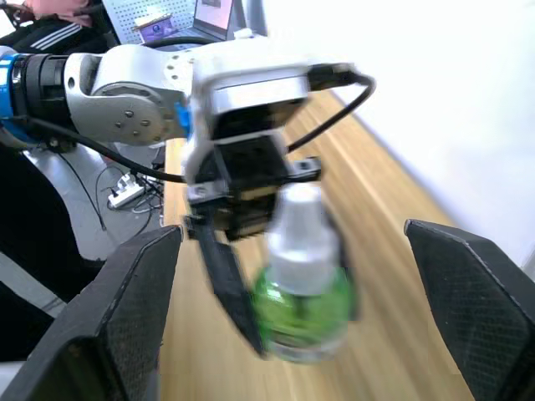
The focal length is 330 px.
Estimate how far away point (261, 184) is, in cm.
15.9
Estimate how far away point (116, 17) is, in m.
1.119
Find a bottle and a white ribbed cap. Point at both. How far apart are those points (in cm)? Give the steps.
Bottle: at (302, 292), depth: about 13.3 cm
White ribbed cap: at (302, 240), depth: about 12.1 cm
Offset across the image: about 2.3 cm
Depth offset = 13.3 - 12.1 = 1.2 cm
Distance = sqrt(offset across the image^2 + depth offset^2) = sqrt(2.3^2 + 1.2^2) = 2.6 cm
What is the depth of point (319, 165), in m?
0.185
